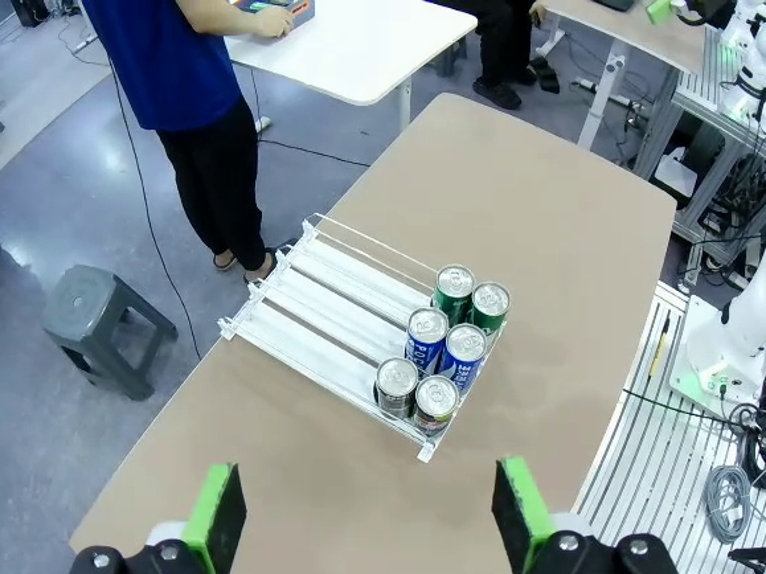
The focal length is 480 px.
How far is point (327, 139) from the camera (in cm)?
226.4
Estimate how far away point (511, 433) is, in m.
0.663
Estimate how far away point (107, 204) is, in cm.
210.2
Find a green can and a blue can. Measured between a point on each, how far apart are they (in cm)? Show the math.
Green can: at (454, 281), depth ≈ 61.8 cm
Blue can: at (466, 344), depth ≈ 57.4 cm
Offset across the image ≈ 8.2 cm
Depth offset = 61.8 − 57.4 = 4.4 cm
Total distance = √(offset across the image² + depth offset²) = √(8.2² + 4.4²) = 9.3 cm
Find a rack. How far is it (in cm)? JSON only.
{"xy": [331, 311], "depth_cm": 75.4}
